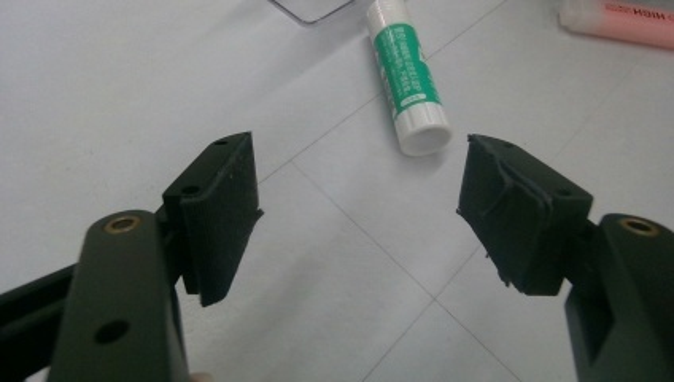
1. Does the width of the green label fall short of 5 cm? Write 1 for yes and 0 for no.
1
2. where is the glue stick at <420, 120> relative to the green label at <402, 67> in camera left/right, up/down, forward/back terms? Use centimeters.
right by 0.5 cm, down by 3.0 cm, back by 1.5 cm
